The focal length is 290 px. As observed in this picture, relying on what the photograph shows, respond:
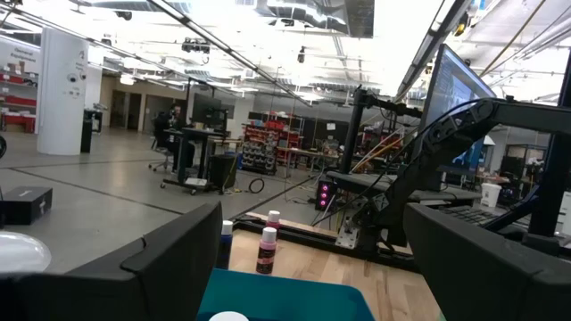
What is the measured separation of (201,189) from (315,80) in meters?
2.453

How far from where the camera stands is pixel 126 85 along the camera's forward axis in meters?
5.017

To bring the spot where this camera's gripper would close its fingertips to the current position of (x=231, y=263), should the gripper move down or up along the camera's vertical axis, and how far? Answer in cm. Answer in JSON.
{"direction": "down", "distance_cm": 15.7}

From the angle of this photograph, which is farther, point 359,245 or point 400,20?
point 400,20

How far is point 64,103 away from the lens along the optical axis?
3.739m

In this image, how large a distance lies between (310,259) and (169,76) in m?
5.047

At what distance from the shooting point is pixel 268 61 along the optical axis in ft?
14.711

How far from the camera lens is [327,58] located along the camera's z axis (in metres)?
4.400

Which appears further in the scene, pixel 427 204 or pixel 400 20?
pixel 400 20

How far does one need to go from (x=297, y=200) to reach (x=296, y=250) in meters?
2.786

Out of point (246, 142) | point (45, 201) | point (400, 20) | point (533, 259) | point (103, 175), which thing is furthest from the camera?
point (246, 142)

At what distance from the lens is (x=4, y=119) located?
423.3 cm

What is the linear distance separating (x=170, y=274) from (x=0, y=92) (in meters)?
5.873

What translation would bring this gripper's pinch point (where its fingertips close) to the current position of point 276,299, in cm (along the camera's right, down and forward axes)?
(-2.7, 17.7, 30.4)

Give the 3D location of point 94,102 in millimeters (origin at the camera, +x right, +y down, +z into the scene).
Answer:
(-3299, -1037, 4863)

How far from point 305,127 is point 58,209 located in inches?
126.02

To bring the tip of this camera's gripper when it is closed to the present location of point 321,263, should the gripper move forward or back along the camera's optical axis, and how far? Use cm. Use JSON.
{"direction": "forward", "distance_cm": 41.9}

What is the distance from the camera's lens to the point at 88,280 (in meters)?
0.046

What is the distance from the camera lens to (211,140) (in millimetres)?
3565

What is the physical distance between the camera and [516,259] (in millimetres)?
64

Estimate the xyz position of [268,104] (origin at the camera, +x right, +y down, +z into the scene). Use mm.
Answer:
(-332, -965, 4785)

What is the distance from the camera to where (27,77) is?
4259 millimetres

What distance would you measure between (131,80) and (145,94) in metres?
0.298

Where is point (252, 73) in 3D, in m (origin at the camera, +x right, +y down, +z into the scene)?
(-0.582, -1.442, 4.649)

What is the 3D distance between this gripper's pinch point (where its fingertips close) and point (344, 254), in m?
0.531

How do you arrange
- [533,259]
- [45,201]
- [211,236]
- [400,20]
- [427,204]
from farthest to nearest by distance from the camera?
1. [400,20]
2. [45,201]
3. [427,204]
4. [211,236]
5. [533,259]
